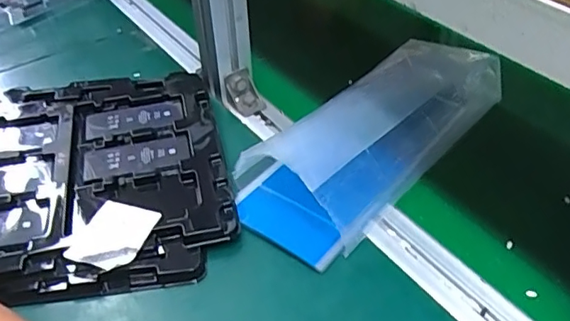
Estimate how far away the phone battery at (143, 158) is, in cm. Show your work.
Opposite edges: (83, 167), (189, 149)
True size ~ 9.7 cm
Apparent size = sqrt((189 - 83)**2 + (167 - 149)**2) = 108 px
Focal length ~ 550 px
Distance = focal length * true size / apparent size = 550 * 9.7 / 108 = 49.4 cm
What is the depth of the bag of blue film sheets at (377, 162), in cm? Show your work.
Opposite edges: (458, 47), (268, 240)
True size ~ 24.4 cm
Apparent size = sqrt((458 - 268)**2 + (240 - 47)**2) = 271 px
Distance = focal length * true size / apparent size = 550 * 24.4 / 271 = 49.5 cm
